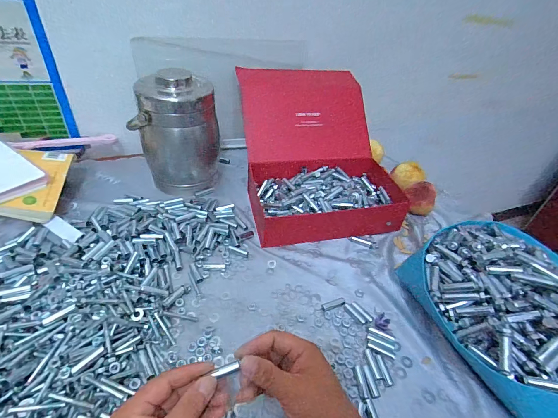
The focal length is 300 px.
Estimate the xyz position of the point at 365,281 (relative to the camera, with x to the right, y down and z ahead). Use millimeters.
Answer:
(151, 127, 526)

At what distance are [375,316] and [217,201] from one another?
1.278ft

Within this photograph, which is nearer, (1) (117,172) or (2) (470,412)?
(2) (470,412)

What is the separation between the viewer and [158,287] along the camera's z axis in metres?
0.470

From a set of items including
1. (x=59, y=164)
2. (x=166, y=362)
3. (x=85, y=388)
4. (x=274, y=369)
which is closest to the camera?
(x=274, y=369)

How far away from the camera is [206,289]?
48.9 centimetres

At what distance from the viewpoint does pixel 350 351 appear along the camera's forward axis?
0.430 m

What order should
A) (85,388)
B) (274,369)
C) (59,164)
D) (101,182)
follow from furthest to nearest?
1. (101,182)
2. (59,164)
3. (85,388)
4. (274,369)

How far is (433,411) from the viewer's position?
0.387 m

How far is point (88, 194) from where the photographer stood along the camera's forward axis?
25.03 inches

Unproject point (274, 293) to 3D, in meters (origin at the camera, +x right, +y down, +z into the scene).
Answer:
(-0.008, 0.140, 0.499)

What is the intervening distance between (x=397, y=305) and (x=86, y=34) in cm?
79.1

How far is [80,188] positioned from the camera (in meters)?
0.648

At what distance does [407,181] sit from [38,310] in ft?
2.368

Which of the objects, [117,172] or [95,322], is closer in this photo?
[95,322]

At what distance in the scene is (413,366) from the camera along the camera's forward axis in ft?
1.393

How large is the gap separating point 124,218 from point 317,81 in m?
0.542

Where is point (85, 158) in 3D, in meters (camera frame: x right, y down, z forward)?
(-0.479, -0.125, 0.746)

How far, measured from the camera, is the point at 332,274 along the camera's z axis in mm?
534

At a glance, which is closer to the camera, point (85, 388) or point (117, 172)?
point (85, 388)

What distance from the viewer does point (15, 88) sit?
613 millimetres

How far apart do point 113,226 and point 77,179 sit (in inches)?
8.71

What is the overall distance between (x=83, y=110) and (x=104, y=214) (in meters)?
0.283
